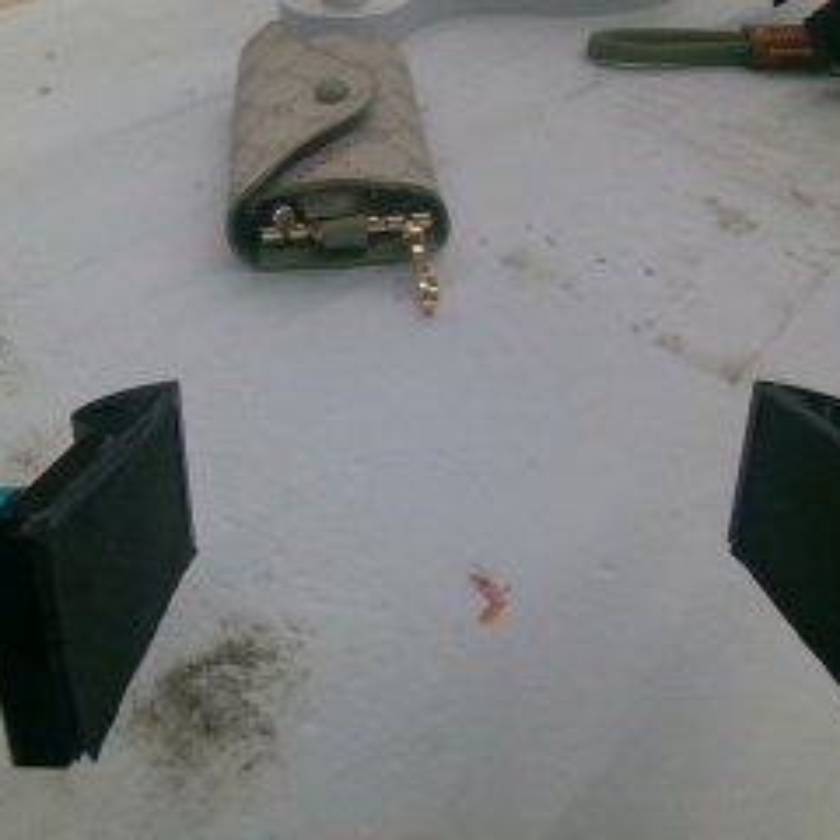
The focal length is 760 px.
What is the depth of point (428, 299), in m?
0.21
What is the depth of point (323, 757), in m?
0.13
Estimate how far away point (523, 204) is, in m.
0.25
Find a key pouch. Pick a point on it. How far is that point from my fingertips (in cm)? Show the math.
Where the fingertips would meet: pixel (460, 470), depth ≈ 11.4 cm
Key pouch: pixel (337, 201), depth ≈ 21.0 cm
Ahead = object depth - fingertip depth = 21.0 - 11.4 = 9.6 cm
Right of the fingertips ≈ -2.6 cm
Down from the fingertips ≈ -6.8 cm
Total distance = √(ahead² + right² + down²) = √(9.6² + (-2.6)² + (-6.8)²) = 12.0 cm
